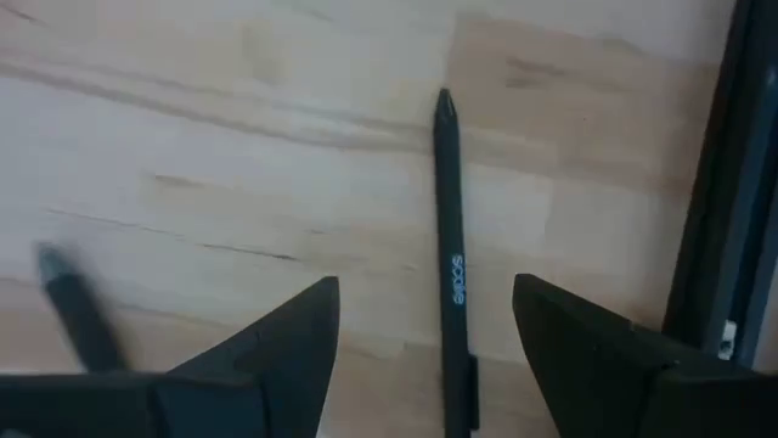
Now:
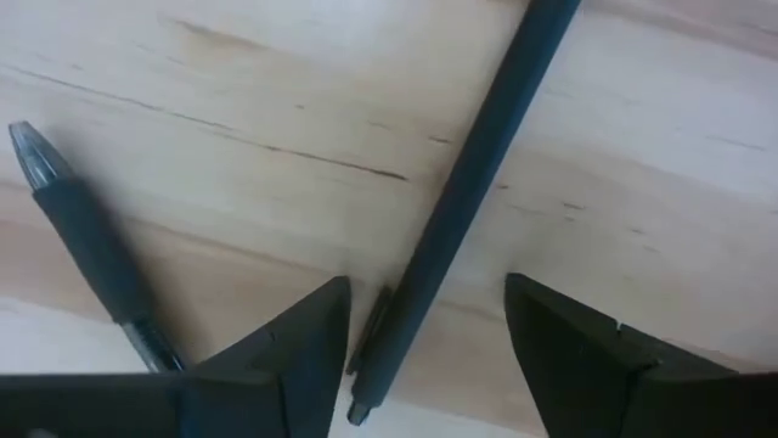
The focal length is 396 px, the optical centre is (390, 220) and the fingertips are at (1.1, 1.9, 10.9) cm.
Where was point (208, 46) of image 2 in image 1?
[166, 186]
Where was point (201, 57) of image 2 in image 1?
[162, 193]
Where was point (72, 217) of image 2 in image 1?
[67, 298]
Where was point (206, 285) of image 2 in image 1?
[155, 347]
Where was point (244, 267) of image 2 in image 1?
[187, 329]
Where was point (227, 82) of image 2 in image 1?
[176, 205]
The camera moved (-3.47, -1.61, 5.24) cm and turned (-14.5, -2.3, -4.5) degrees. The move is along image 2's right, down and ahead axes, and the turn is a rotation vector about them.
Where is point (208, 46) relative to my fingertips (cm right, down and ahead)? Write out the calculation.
Same point in image 1: (166, 186)
Lens distortion: small
With the camera's turn undone = (166, 186) rotated by (14.5, 2.3, 4.5) degrees = (181, 64)
Parallax in x = 181 - 208 = -27 px
Pixels from centre = 181 - 390 = -209 px
Depth = (focal length * move right - pixels from centre * move ahead) / parallax = (396 * (-3.47) - (-209) * 5.24) / (-27) = (-1374.12 - (-1095.16)) / (-27) = -278.96 / (-27) = 10.3 cm
Right of the camera = (x - centre x) * depth / focal length = (208 - 390) * 10.3 / 396 = -4.7 cm
Down from the camera = (y - centre y) * depth / focal length = (46 - 220) * 10.3 / 396 = -4.5 cm
Offset = (right, down, depth) - fingertips = (-4.7, -4.5, 10.3) - (1.1, 1.9, 10.9) = (-5.8, -6.4, -0.6) cm
Between the fingers? no
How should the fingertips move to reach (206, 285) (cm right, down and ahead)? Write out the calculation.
Same point in image 1: (155, 347)
Lens distortion: small
With the camera's turn undone = (155, 347) rotated by (14.5, 2.3, 4.5) degrees = (180, 224)
Parallax in y = 224 - 285 = -61 px
Pixels from centre = 224 - 220 = 4 px
Depth = (focal length * move down - pixels from centre * move ahead) / parallax = (396 * (-1.61) - 4 * 5.24) / (-61) = (-637.56 - 20.96) / (-61) = -658.52 / (-61) = 10.8 cm
Right of the camera = (x - centre x) * depth / focal length = (206 - 390) * 10.8 / 396 = -5.0 cm
Down from the camera = (y - centre y) * depth / focal length = (285 - 220) * 10.8 / 396 = 1.8 cm
Offset = (right, down, depth) - fingertips = (-5.0, 1.8, 10.8) - (1.1, 1.9, 10.9) = (-6.1, -0.1, -0.1) cm
Between the fingers? no
